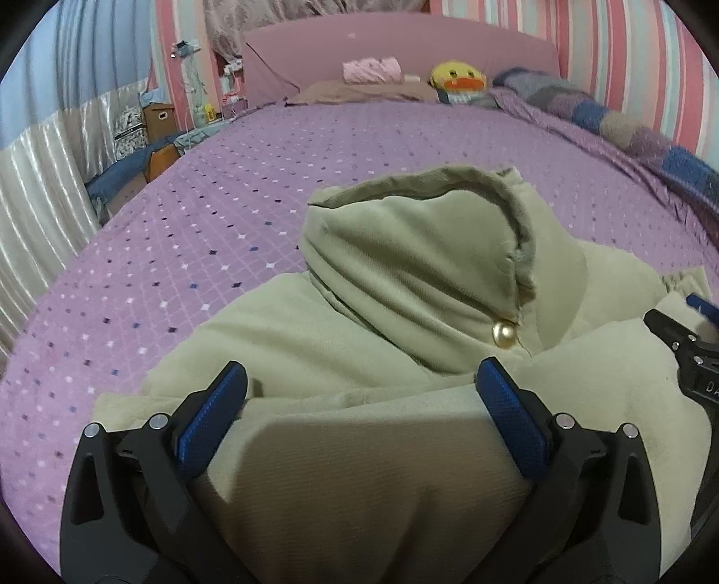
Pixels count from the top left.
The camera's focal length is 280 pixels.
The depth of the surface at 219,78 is 123 cm.
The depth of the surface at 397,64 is 106 cm.
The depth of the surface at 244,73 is 116 cm.
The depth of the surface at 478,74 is 102 cm.
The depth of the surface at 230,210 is 32 cm.
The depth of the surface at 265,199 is 33 cm.
